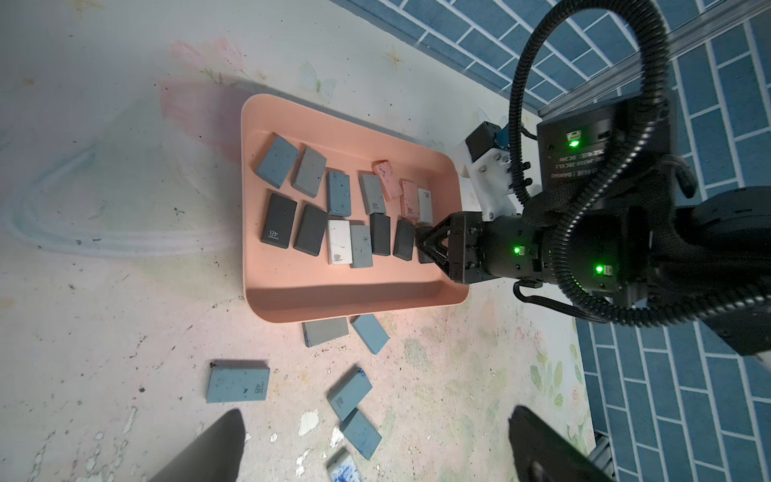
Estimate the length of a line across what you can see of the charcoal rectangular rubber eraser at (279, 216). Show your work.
Actual size: about 4.6 cm
Edges: (273, 245), (284, 196)
Apparent size = sqrt((284 - 273)^2 + (245 - 196)^2) = 50 px
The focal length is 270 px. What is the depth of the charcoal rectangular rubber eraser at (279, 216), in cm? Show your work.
Distance from the camera = focal length * actual size / apparent size = 270 * 4.6 / 50 = 24.8 cm
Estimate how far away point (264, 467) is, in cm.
23.3
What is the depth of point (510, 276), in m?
0.230
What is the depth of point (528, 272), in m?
0.213
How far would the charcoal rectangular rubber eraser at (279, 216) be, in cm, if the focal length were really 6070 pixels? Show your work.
Distance from the camera = focal length * actual size / apparent size = 6070 * 4.6 / 50 = 558.4 cm
